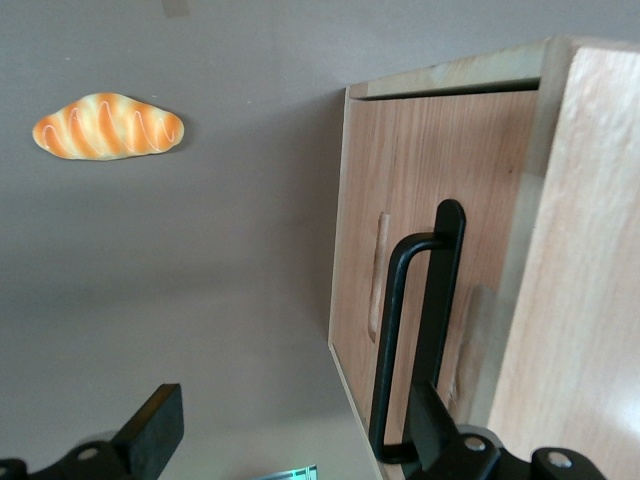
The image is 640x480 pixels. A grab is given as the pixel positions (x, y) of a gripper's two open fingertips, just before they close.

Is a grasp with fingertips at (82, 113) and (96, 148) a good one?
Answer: No

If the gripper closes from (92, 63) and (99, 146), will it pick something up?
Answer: No

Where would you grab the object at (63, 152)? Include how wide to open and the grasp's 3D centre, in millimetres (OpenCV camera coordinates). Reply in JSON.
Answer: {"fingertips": [[100, 82], [125, 167]], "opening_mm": 84, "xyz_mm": [-214, -122, 393]}

